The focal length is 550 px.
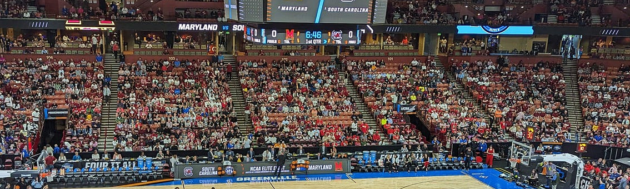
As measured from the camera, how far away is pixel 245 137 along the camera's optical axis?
29.9m

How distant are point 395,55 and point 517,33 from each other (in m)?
8.60

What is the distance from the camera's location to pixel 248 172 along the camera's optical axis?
2701cm

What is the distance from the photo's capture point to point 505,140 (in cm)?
3322

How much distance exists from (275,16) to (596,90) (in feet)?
92.4

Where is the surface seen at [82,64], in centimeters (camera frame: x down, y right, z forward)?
(-199, -1519, 3489)

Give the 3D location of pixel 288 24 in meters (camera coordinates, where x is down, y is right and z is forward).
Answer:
(-2.52, -0.99, 19.87)

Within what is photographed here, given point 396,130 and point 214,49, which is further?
point 214,49

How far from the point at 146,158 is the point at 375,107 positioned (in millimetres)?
14927

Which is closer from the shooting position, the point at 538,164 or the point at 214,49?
the point at 538,164

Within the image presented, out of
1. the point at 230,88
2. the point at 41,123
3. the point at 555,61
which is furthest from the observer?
the point at 555,61

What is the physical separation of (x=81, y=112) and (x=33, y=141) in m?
3.31

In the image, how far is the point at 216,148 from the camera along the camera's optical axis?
28.9 m

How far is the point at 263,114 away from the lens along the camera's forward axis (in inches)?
1278

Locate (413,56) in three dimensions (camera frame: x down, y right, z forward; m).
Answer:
(-2.80, 7.29, 41.75)

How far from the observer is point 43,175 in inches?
943

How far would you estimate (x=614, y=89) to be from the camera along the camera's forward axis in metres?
38.2

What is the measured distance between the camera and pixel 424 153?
98.3 ft

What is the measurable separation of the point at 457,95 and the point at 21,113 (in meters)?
27.2

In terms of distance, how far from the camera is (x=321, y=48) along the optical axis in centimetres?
4196

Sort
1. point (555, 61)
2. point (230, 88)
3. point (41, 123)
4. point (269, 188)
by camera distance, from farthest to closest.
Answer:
1. point (555, 61)
2. point (230, 88)
3. point (41, 123)
4. point (269, 188)

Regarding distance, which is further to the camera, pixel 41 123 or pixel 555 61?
pixel 555 61

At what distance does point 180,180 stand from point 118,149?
14.1 ft
